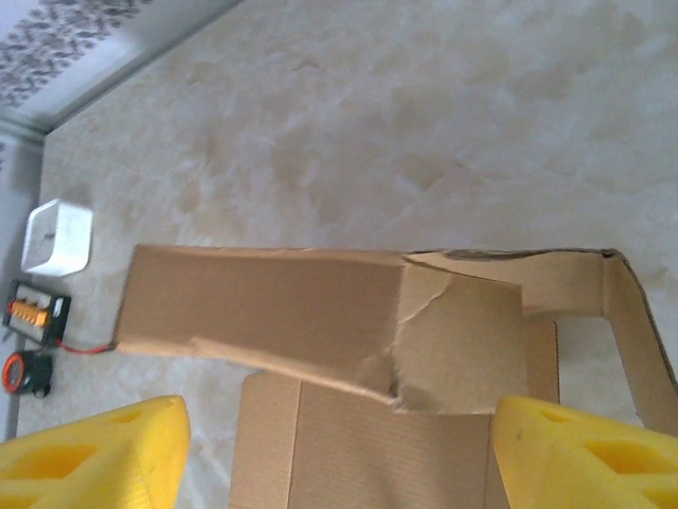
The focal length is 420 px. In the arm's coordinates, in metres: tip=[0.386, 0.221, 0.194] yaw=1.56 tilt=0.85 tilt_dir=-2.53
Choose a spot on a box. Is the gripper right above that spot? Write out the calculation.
Box: pixel (400, 347)
Spot straight below the gripper: (419, 396)
Offset right in the image ~ -0.004 m
Offset up in the image ~ 0.016 m
Image right, in the arm's axes = (cos(yaw), sin(yaw)) = (cos(1.56), sin(1.56)) = (0.011, 1.000)
Image up, in the arm's axes = (-sin(yaw), cos(yaw)) = (-1.000, 0.011)
Move = offset right * image right + offset up * image up = -0.004 * (0.011, 1.000) + 0.016 * (-1.000, 0.011) = (-0.016, -0.004) m
Target = tip + move = (0.386, 0.221) + (-0.016, -0.004) = (0.370, 0.217) m
Length of the move = sqrt((-0.016)**2 + (-0.004)**2) = 0.016 m
Lined up (within 0.02 m)? 0.016 < 0.02, so yes
